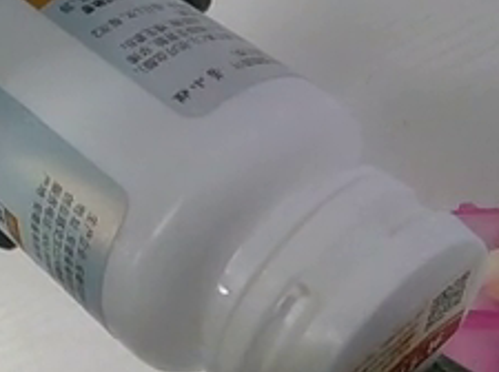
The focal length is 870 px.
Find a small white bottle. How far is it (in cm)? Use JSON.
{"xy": [185, 182], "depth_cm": 11.2}
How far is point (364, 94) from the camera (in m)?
0.254
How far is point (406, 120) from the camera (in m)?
0.246
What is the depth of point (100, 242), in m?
0.118
